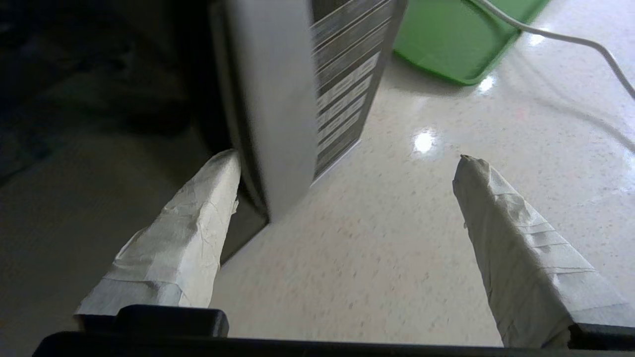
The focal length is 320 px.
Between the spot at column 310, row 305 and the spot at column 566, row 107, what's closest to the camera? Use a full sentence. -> Looking at the spot at column 310, row 305 and the spot at column 566, row 107, the camera sits closer to the spot at column 310, row 305.
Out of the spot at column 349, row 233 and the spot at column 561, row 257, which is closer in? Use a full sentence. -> Between the spot at column 349, row 233 and the spot at column 561, row 257, the lens is nearest to the spot at column 561, row 257.
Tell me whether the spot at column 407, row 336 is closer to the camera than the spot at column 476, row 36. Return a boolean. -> true
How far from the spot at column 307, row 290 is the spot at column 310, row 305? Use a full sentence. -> The distance of the spot at column 310, row 305 from the spot at column 307, row 290 is about 0.5 in.
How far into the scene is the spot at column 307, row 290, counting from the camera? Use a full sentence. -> The spot at column 307, row 290 is at a depth of 9.8 in.
